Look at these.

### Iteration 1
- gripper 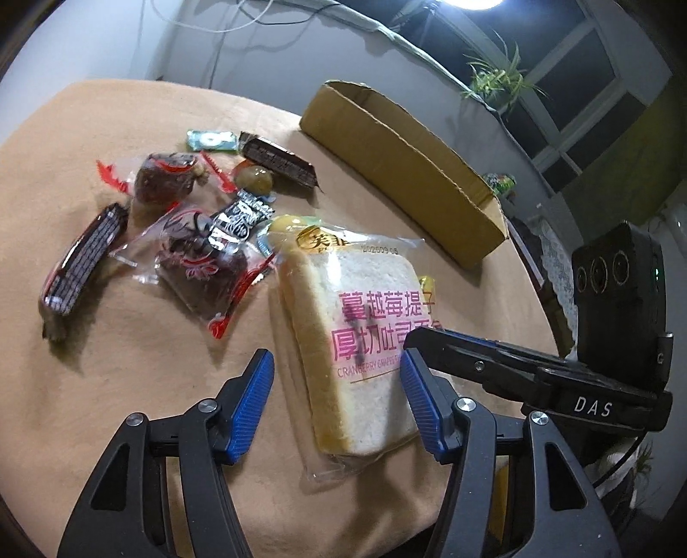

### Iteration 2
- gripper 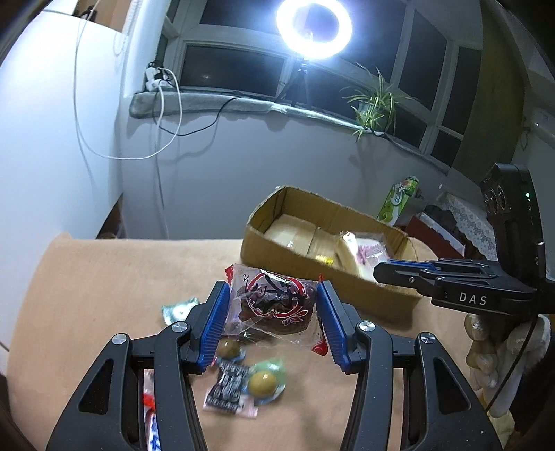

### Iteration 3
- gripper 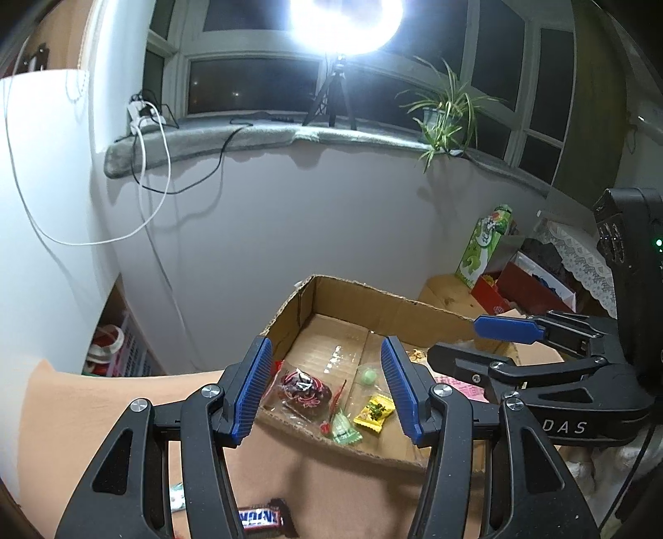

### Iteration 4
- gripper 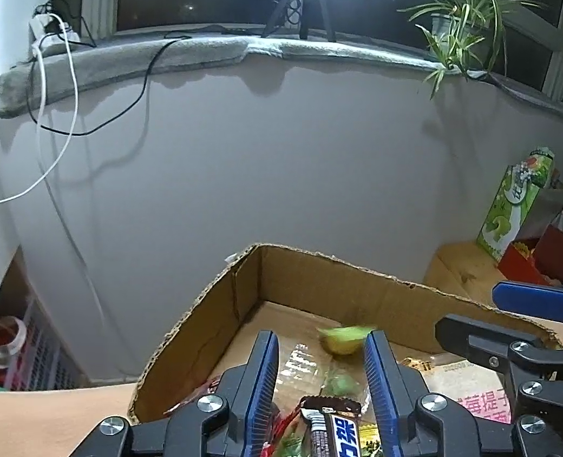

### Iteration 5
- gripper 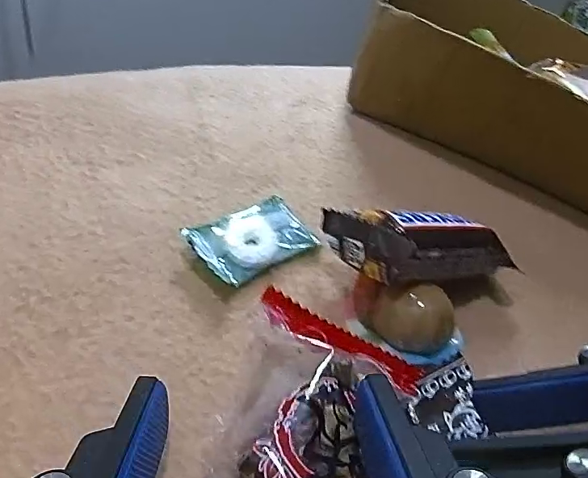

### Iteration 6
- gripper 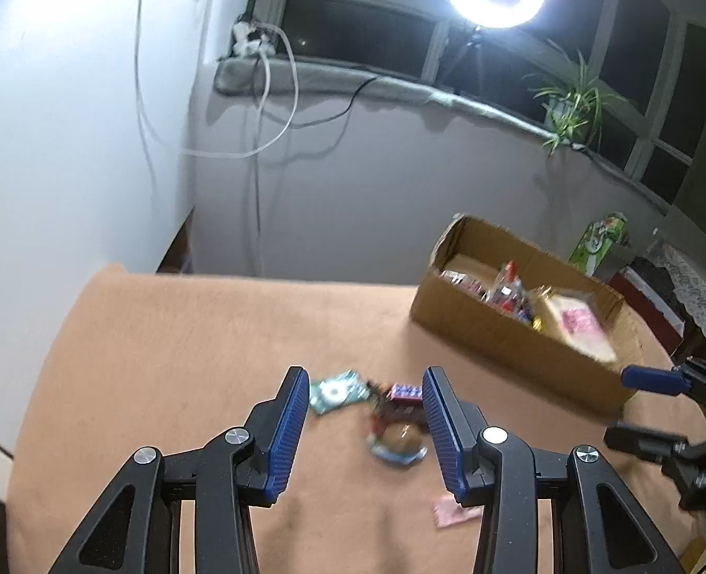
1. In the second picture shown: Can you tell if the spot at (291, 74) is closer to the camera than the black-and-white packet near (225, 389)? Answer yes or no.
No
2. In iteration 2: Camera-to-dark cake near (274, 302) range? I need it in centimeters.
11.2
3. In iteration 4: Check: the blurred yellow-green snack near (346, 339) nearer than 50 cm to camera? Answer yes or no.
Yes
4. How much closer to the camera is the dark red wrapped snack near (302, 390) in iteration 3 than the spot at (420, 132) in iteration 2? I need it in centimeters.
141.5
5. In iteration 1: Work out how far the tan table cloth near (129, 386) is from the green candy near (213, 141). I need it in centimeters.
18.5
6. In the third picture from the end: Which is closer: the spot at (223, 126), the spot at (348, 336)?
spot at (348, 336)
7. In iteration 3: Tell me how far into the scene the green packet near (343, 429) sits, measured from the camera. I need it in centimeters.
19.8
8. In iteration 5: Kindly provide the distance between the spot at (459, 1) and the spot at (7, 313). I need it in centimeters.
36.0
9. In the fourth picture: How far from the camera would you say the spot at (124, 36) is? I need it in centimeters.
94.8
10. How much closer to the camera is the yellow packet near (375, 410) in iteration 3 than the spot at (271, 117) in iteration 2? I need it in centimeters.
37.3
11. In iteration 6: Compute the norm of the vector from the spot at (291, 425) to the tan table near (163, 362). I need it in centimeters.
17.6
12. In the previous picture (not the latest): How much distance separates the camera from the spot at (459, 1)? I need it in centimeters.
33.5
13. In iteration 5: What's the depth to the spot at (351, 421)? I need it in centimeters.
11.4
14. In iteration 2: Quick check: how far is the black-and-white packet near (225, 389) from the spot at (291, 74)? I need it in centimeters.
152.0
